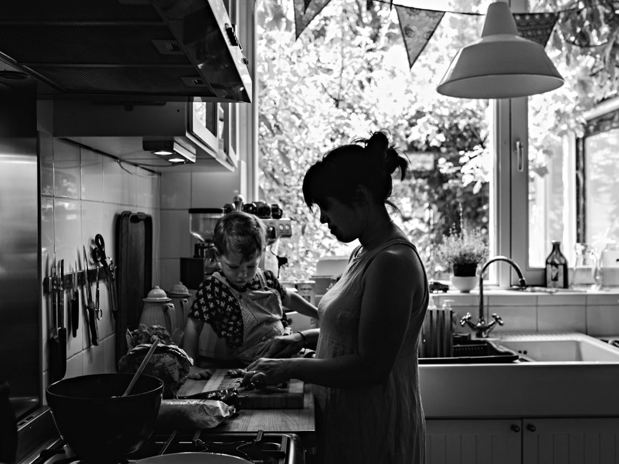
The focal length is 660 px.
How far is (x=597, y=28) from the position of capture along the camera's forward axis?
3.16 meters

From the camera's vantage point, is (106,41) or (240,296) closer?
(106,41)

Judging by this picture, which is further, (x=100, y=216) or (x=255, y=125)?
(x=255, y=125)

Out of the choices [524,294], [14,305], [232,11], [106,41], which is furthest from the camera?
[524,294]

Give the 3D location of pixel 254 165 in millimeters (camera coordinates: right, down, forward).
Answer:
(-247, -298, 2956)

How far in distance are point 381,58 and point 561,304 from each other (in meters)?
1.40

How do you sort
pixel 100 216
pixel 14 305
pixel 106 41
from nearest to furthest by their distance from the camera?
pixel 106 41, pixel 14 305, pixel 100 216

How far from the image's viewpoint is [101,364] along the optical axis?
1.79m

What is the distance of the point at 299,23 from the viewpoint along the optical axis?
2606 mm

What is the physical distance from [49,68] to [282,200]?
2116mm

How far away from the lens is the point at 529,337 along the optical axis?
2732mm

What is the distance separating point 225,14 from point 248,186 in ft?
6.21

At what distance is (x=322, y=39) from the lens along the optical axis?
315cm

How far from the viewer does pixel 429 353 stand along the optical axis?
7.86 ft

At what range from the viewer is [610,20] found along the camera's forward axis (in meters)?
3.15

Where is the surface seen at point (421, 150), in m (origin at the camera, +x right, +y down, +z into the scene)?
(0.56, -0.41, 3.31)

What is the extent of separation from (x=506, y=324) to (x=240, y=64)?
2.02m

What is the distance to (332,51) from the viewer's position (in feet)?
10.4

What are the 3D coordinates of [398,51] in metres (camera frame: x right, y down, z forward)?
(0.42, -0.86, 3.12)

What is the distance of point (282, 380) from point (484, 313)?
5.46ft

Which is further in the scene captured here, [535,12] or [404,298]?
[535,12]

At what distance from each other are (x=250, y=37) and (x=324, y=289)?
3.80ft

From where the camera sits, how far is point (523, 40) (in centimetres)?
206
